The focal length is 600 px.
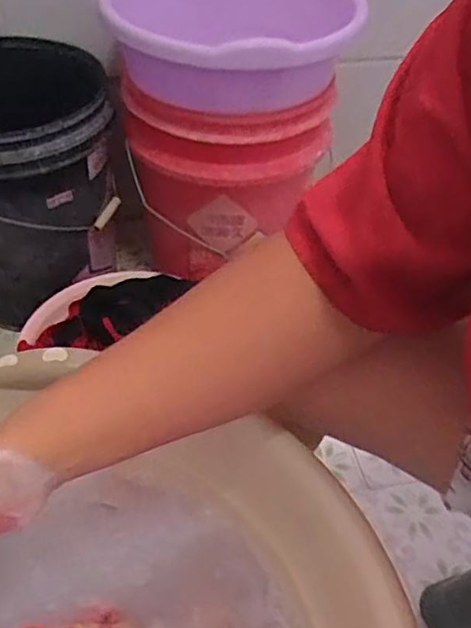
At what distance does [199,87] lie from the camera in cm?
78.6

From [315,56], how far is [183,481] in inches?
21.97

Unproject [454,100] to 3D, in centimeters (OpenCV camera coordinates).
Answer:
(8.7, -8.4, 24.8)

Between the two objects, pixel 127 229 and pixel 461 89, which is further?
pixel 127 229

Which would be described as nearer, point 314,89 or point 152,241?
point 314,89

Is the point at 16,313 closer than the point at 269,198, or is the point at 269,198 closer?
the point at 269,198

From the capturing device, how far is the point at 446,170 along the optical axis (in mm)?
260

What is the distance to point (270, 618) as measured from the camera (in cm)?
40.5

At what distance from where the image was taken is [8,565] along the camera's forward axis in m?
0.423

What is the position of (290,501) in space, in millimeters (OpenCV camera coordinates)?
(36, 124, 393)

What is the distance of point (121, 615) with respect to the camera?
0.403 m

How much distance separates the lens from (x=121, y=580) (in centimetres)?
42.0

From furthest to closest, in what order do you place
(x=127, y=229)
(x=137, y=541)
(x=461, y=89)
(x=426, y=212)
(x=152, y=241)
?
(x=127, y=229), (x=152, y=241), (x=137, y=541), (x=426, y=212), (x=461, y=89)

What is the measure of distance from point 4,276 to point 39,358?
0.585 m

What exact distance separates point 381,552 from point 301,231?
0.640ft

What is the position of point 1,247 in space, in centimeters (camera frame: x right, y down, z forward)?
(-35.6, -10.1, 90.8)

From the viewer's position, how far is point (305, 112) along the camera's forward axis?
0.828m

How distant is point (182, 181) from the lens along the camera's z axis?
87.4 centimetres

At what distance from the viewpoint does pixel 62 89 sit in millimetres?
1070

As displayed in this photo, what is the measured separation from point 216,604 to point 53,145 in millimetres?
630

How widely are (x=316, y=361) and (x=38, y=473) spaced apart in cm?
16.2

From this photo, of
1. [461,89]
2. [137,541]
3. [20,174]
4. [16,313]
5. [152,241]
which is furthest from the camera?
[152,241]

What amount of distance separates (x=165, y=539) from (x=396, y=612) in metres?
0.181
